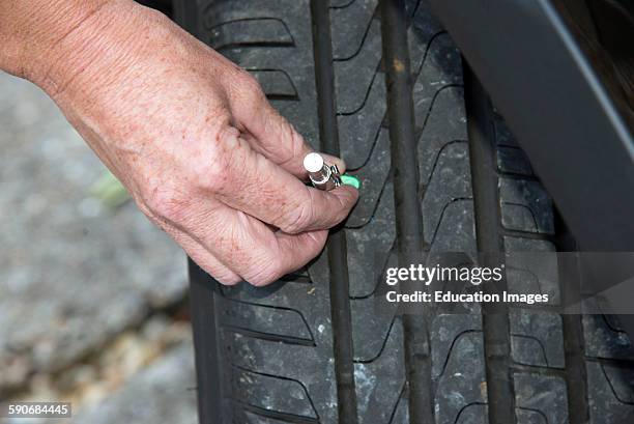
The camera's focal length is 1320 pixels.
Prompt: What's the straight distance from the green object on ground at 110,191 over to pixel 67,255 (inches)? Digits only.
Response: 2.3

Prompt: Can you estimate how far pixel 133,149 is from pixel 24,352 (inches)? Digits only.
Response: 15.4

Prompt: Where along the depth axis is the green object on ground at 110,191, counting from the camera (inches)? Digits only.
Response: 39.5

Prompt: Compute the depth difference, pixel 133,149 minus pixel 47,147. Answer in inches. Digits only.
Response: -16.9

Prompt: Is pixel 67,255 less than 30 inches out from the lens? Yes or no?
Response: no

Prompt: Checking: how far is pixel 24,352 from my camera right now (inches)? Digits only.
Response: 37.6

